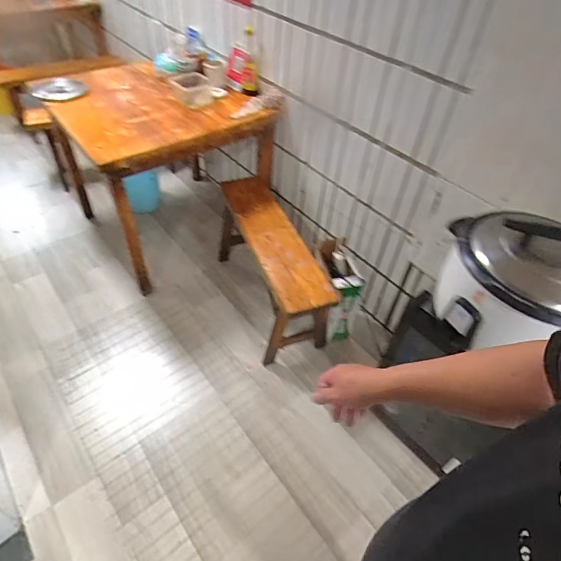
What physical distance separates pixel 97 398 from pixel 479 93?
5.011ft

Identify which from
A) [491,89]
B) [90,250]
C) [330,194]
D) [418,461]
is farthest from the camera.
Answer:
[90,250]

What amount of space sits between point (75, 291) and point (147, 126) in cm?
85.4

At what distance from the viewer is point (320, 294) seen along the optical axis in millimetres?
1300

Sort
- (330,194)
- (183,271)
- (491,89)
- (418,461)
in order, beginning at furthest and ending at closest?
(183,271) > (330,194) > (418,461) > (491,89)

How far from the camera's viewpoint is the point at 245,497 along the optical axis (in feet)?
3.93

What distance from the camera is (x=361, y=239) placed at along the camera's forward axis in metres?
1.55

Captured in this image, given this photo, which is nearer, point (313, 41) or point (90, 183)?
point (313, 41)

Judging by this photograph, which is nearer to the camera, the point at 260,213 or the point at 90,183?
the point at 260,213

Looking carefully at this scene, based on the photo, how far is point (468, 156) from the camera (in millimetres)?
1134

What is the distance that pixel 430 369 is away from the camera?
21.17 inches

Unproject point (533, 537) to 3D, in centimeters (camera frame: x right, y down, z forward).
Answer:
(14.7, 15.0, 23.6)

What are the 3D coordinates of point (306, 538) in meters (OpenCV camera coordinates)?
(0.075, 0.743, 1.160)

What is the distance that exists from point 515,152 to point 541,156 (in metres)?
0.07

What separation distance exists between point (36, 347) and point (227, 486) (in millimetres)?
993

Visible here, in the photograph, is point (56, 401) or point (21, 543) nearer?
point (21, 543)

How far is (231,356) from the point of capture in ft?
5.43

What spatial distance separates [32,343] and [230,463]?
0.99m

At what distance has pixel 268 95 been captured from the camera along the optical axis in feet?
4.95

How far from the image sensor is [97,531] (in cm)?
114.7

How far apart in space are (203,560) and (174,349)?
2.532 ft

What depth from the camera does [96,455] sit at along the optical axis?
1.24 m

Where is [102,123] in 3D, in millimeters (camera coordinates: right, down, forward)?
(-645, -570, 1413)
